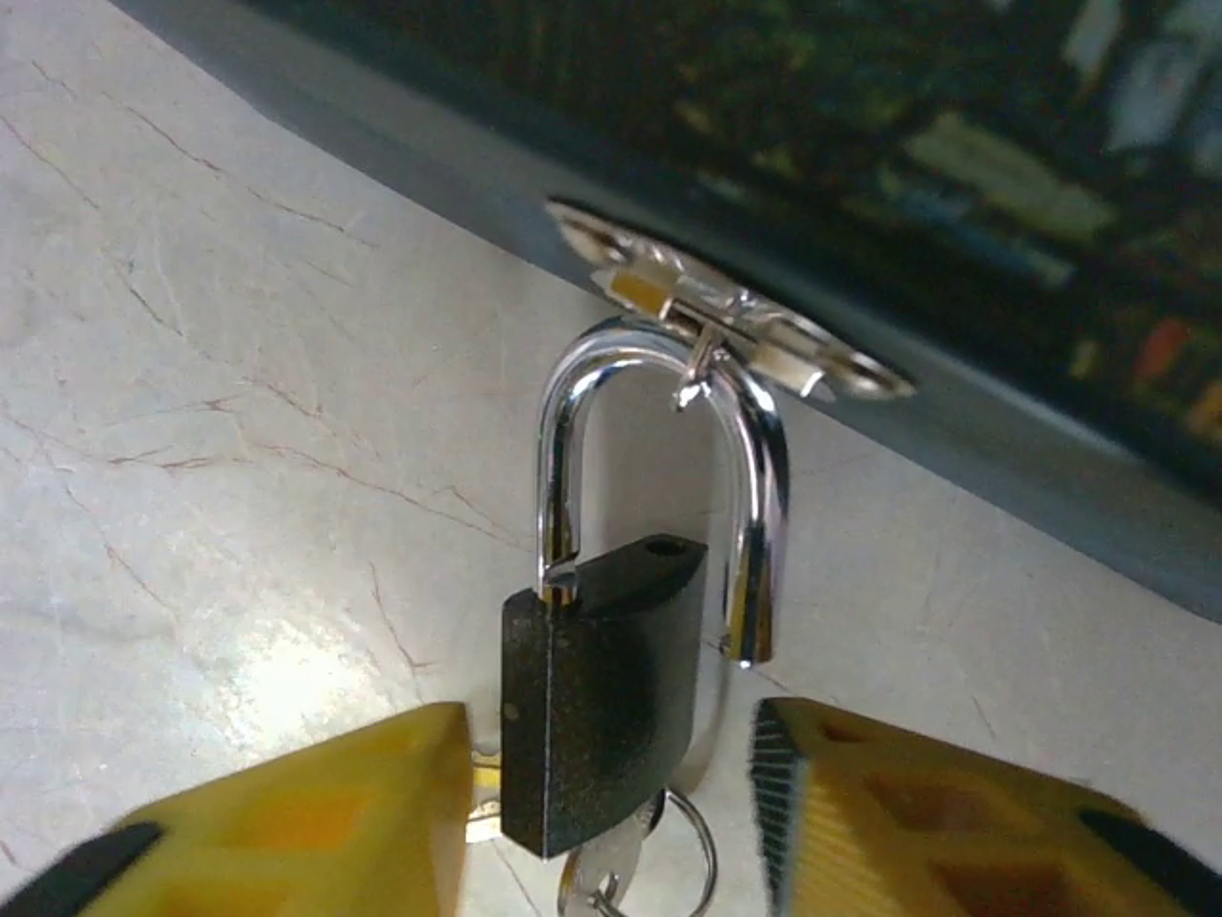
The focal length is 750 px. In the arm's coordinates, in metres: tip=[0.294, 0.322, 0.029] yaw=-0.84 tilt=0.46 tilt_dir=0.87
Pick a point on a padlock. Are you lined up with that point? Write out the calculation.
Padlock: at (602, 713)
Going straight down, the gripper lands at: (614, 744)
Gap right in the image: about -0.001 m
Gap up in the image: about 0.005 m
Image right, in the arm's axes = (cos(yaw), sin(yaw)) = (cos(-0.84), sin(-0.84)) = (0.667, -0.745)
Image up, in the arm's axes = (-sin(yaw), cos(yaw)) = (0.745, 0.667)
Move = gap right * image right + gap up * image up = -0.001 * (0.667, -0.745) + 0.005 * (0.745, 0.667) = (0.003, 0.004) m
Target = tip + move = (0.294, 0.322) + (0.003, 0.004) = (0.297, 0.326) m
Distance to move = sqrt(0.003^2 + 0.004^2) = 0.005 m
Lined up (within 0.02 m)? 0.005 < 0.02, so yes
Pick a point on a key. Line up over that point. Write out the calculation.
Key: at (606, 883)
Going straight down, the gripper lands at: (614, 744)
Gap right in the image: about -0.002 m
Gap up in the image: about -0.025 m
Image right, in the arm's axes = (cos(yaw), sin(yaw)) = (cos(-0.84), sin(-0.84)) = (0.667, -0.745)
Image up, in the arm's axes = (-sin(yaw), cos(yaw)) = (0.745, 0.667)
Move = gap right * image right + gap up * image up = -0.002 * (0.667, -0.745) + (-0.025) * (0.745, 0.667) = (-0.020, -0.015) m
Target = tip + move = (0.294, 0.322) + (-0.020, -0.015) = (0.274, 0.307) m
Distance to move = sqrt((-0.020)^2 + (-0.015)^2) = 0.025 m
Already lined up (within 0.02 m)? 0.025 >= 0.02, so no
